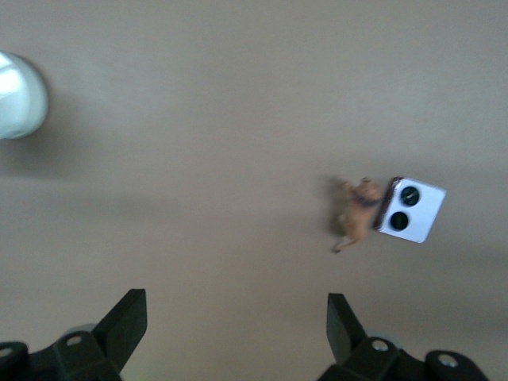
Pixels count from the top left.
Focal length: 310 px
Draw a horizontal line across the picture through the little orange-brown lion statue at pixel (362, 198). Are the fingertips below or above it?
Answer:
Below.
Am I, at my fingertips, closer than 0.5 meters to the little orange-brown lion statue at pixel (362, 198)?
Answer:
Yes.
